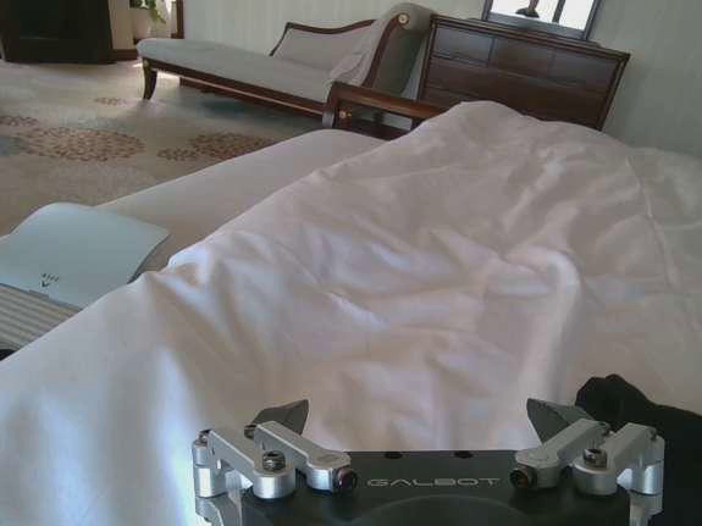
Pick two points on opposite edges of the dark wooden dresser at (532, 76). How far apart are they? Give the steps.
Physical span ≈ 110.9 cm
Opposite edges: (427, 56), (614, 92)
Span in the image = √((614 − 427)² + (92 − 56)²) = 190 px
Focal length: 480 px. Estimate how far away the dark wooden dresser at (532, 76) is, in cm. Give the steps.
Distance from the camera = focal length × physical span ÷ span in the image = 480 × 110.9 ÷ 190 = 280.2 cm
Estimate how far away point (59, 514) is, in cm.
19.5
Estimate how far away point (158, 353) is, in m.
0.266
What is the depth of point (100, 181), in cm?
202.3
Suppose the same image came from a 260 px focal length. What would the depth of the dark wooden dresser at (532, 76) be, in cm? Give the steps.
Distance from the camera = focal length × physical span ÷ span in the image = 260 × 110.9 ÷ 190 = 151.8 cm
